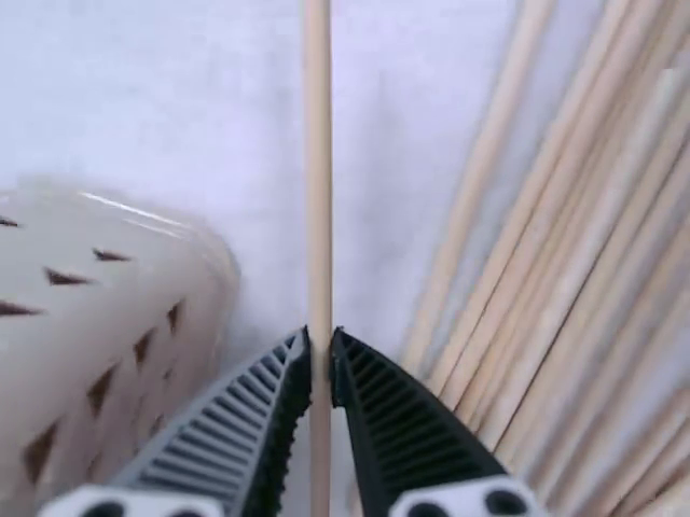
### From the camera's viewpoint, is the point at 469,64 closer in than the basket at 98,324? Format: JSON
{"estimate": false}

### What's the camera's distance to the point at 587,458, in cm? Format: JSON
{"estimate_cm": 15.3}

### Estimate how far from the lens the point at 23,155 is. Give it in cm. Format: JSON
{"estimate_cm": 14.1}

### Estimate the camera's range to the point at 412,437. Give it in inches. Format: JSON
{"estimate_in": 3.7}

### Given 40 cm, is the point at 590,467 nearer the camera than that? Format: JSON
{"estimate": true}

